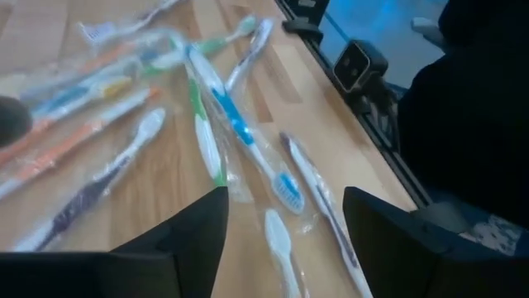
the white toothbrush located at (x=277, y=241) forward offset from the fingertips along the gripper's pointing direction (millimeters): 38
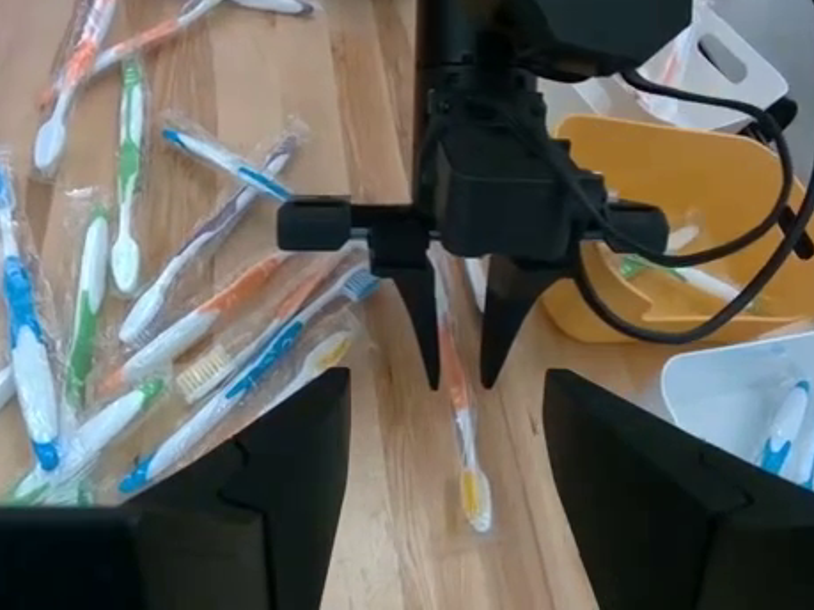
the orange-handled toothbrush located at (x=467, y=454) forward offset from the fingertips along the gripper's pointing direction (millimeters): 166
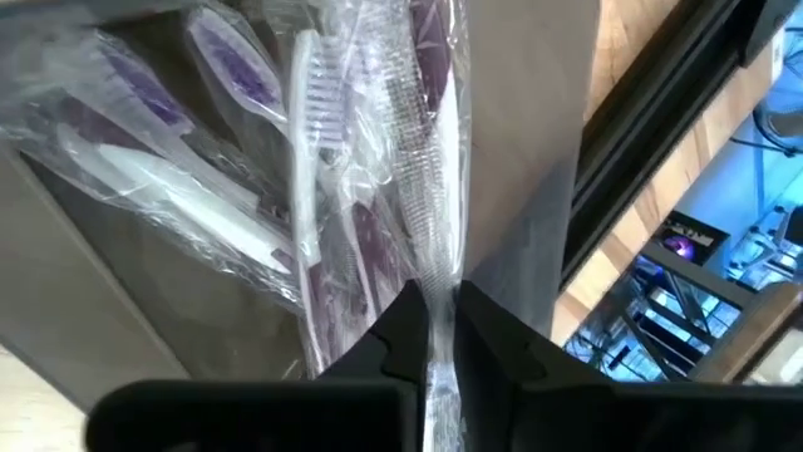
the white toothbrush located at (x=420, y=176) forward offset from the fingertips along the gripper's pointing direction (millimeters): 11
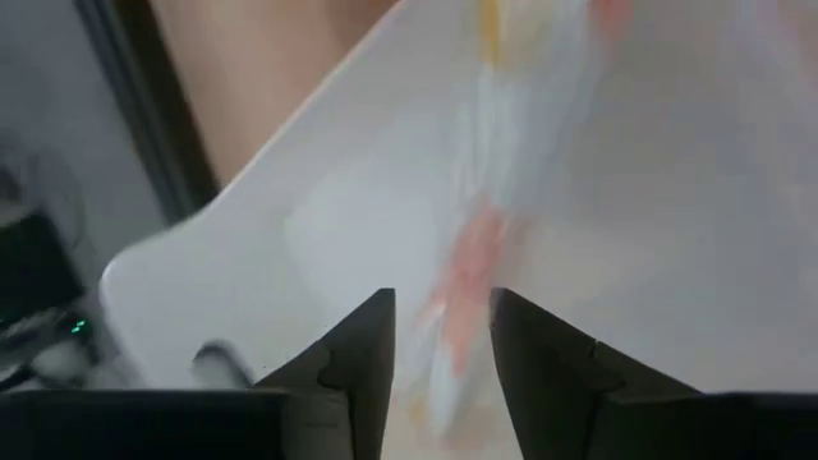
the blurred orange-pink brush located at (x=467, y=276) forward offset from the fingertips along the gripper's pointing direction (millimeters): 46
